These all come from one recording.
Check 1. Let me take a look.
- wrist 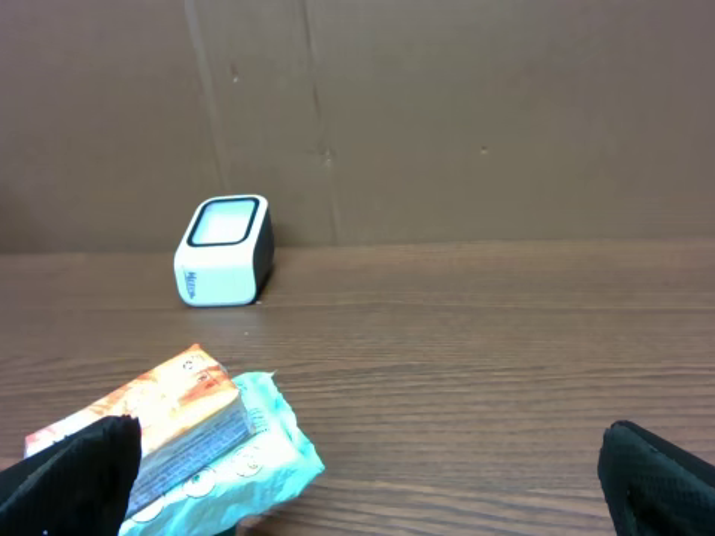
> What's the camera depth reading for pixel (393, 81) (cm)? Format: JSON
{"value_cm": 54.7}
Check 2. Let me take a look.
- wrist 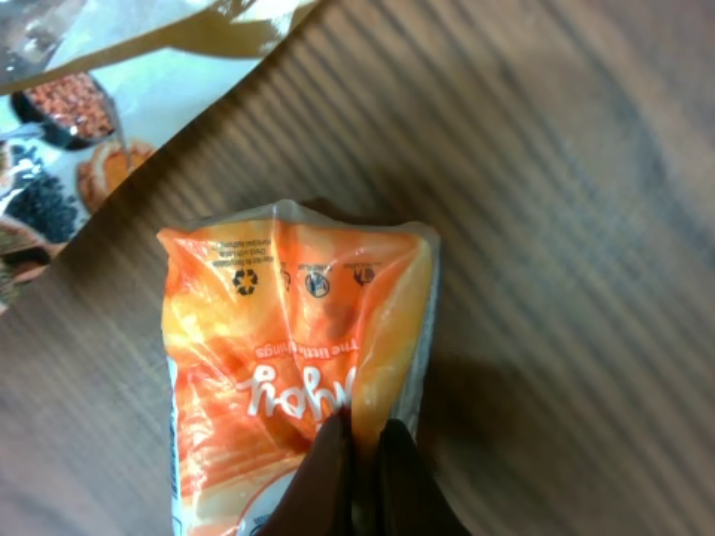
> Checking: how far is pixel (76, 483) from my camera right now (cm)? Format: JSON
{"value_cm": 12.7}
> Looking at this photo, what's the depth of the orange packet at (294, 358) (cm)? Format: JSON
{"value_cm": 8.6}
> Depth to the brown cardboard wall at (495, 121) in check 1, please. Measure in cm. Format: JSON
{"value_cm": 54.4}
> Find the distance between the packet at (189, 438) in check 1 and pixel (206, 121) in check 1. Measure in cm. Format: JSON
{"value_cm": 51.8}
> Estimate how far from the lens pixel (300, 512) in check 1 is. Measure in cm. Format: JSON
{"value_cm": 29.0}
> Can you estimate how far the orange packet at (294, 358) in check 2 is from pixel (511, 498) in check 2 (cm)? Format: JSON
{"value_cm": 6.2}
